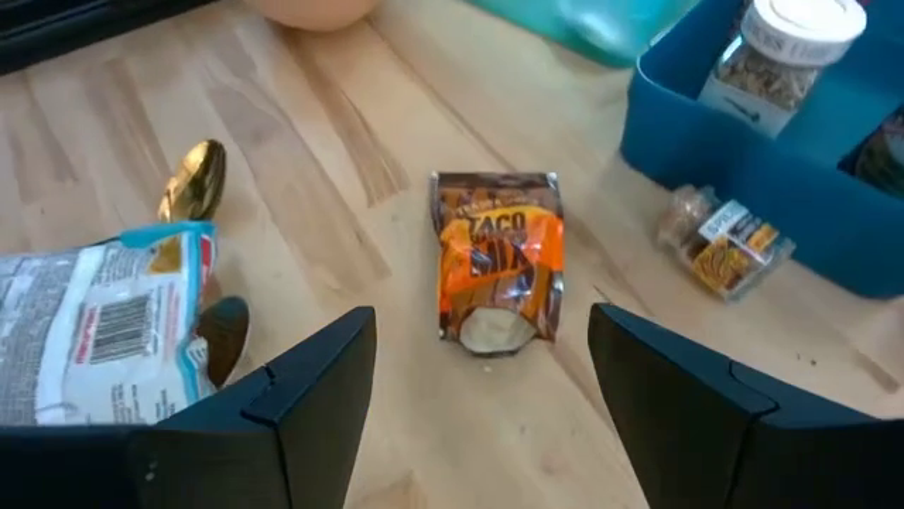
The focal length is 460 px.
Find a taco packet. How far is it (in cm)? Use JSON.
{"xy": [496, 258], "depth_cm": 23.9}
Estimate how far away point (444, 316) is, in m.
0.226
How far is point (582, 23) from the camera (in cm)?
33.6
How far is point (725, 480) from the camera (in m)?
0.063
